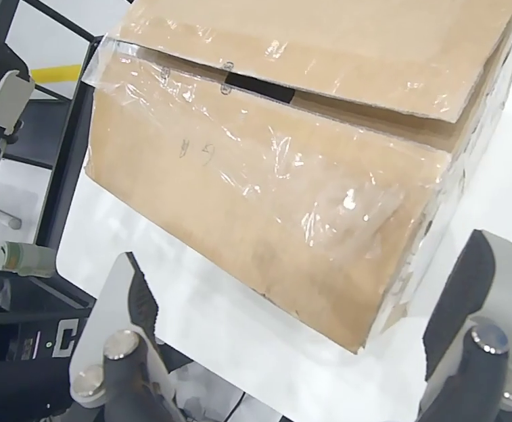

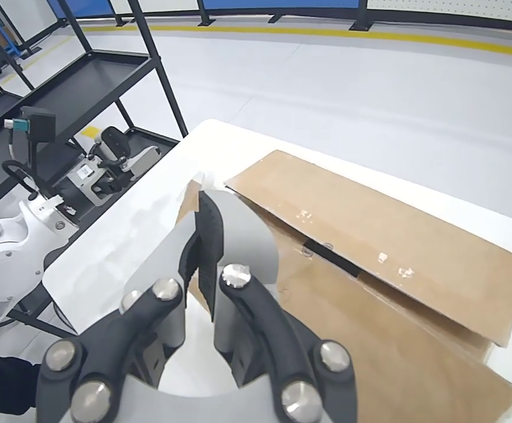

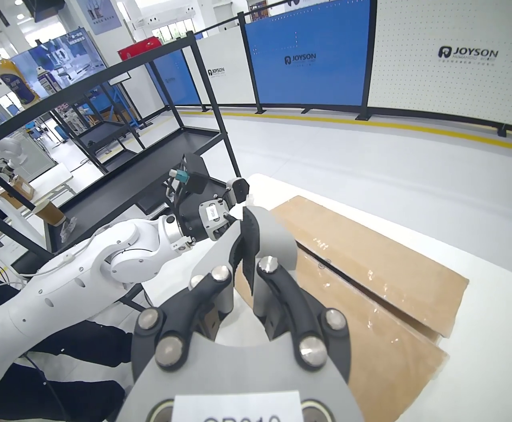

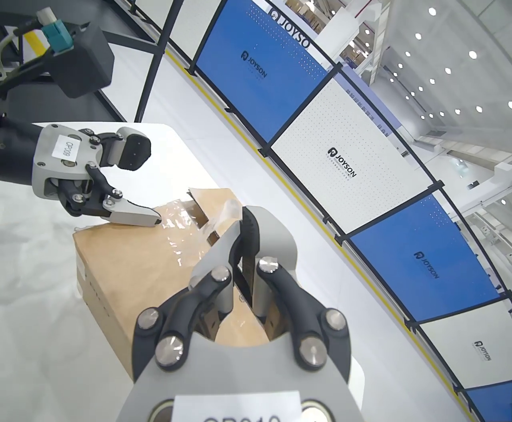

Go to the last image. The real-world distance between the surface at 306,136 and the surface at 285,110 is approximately 38 cm.
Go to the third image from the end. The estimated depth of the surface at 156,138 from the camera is 107 cm.
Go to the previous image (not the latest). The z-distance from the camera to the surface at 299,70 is 215 cm.
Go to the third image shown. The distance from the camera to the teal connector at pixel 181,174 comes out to 28 cm.
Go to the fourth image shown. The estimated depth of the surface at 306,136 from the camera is 218 cm.
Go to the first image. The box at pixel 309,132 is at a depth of 21 cm.
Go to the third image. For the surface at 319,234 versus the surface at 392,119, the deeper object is the surface at 392,119.
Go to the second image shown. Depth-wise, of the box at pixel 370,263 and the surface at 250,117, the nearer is the box at pixel 370,263.
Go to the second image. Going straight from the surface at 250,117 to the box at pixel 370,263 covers 155 cm.
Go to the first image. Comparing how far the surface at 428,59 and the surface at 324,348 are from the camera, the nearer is the surface at 428,59.
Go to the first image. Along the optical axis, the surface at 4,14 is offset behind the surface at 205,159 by 39 cm.
